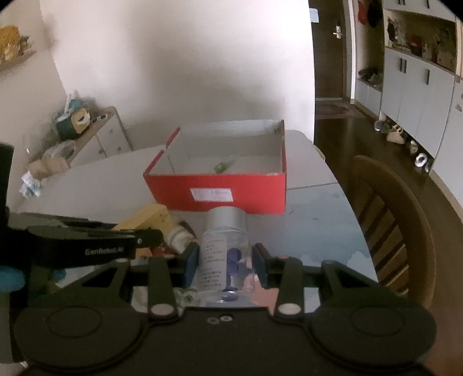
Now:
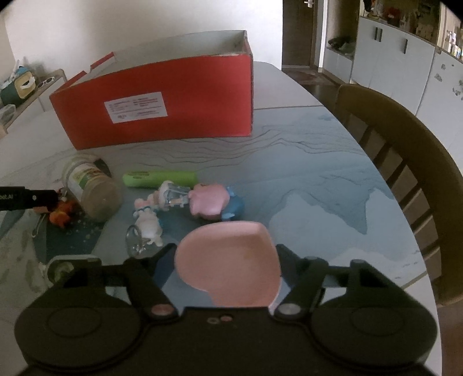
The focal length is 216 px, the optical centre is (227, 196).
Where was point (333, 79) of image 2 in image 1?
[364, 112]
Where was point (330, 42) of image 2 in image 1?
[360, 73]
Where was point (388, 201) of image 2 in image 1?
[364, 259]
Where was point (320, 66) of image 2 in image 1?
[352, 97]
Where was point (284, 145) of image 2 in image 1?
[304, 221]
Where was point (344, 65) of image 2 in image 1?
[373, 97]
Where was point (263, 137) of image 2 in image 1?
[291, 214]
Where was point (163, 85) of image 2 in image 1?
[232, 186]
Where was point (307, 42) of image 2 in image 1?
[338, 75]
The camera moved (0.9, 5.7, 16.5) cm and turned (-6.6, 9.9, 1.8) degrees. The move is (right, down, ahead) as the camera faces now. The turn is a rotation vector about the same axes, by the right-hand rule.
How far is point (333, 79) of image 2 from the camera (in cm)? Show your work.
Match in image 1: (364, 112)
Lens distortion: too large to triangulate
Depth by eye ≈ 212.1 cm
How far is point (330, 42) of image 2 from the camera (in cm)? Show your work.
Match in image 1: (360, 73)
Lens distortion: too large to triangulate
Depth by eye ≈ 191.6 cm
